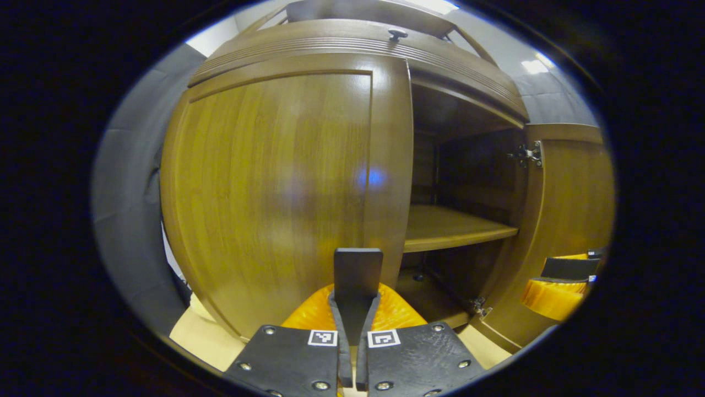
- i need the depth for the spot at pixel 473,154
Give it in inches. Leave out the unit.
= 13.9
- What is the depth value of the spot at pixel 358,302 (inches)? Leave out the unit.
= 4.2
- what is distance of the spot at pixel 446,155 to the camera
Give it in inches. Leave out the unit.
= 18.8
